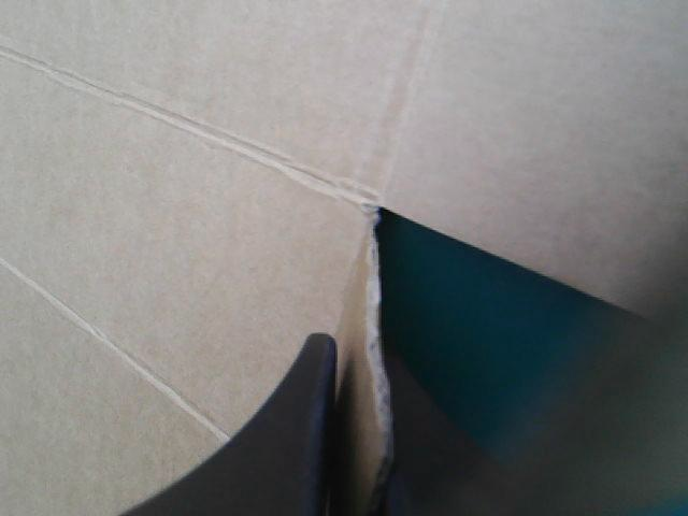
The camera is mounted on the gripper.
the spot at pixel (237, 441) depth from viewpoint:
7.7 cm
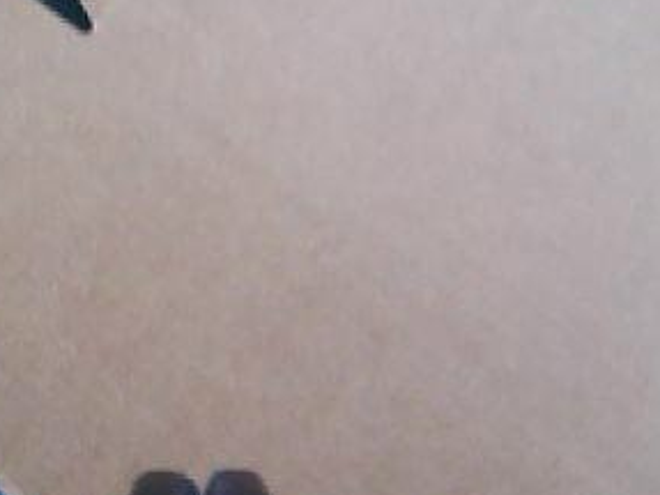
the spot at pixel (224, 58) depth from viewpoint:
29.3 cm
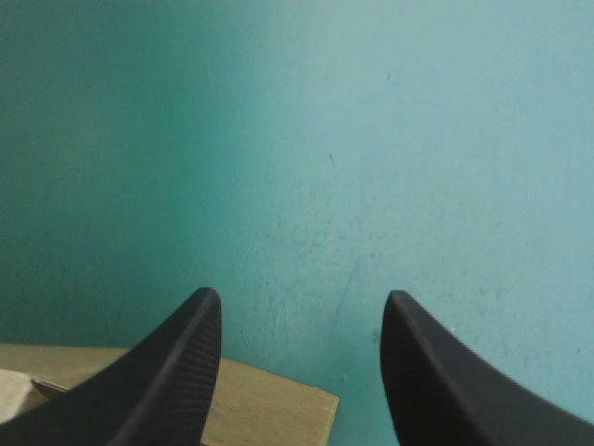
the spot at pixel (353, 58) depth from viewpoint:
40.1 cm
